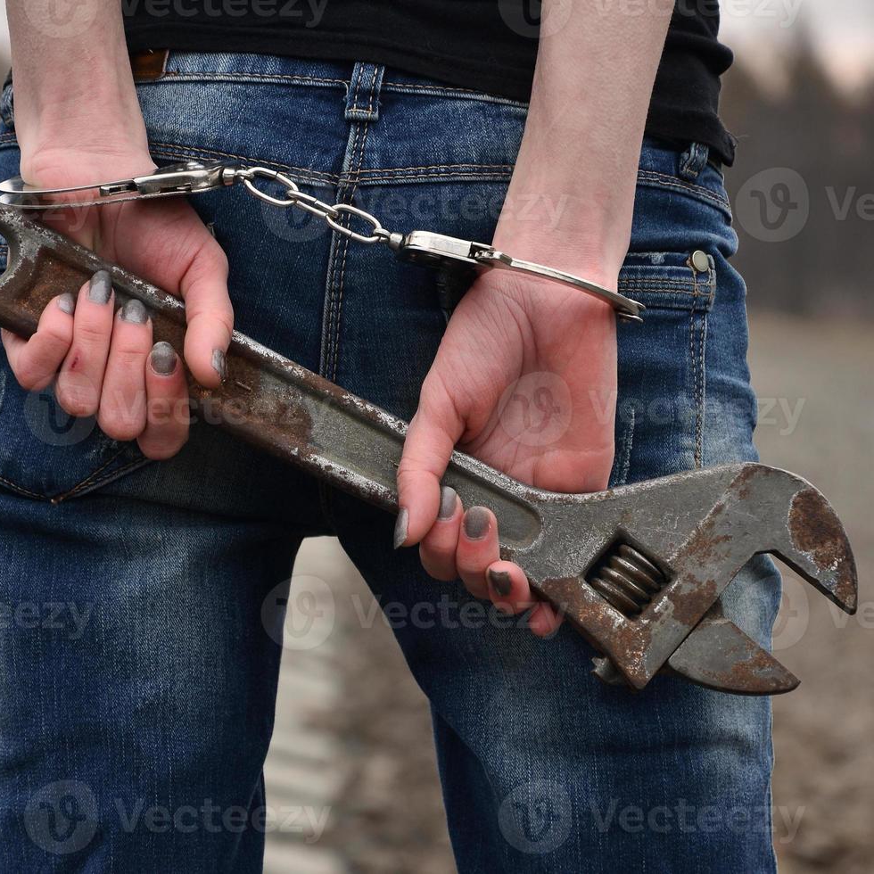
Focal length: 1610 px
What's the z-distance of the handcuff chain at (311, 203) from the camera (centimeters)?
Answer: approximately 61 centimeters
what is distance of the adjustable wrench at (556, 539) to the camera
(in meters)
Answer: approximately 0.63 meters
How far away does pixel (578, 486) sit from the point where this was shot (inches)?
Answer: approximately 25 inches
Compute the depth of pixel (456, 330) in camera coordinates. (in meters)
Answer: approximately 0.62 meters
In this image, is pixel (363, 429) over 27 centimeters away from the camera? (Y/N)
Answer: Y
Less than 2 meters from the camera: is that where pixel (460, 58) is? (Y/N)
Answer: Y
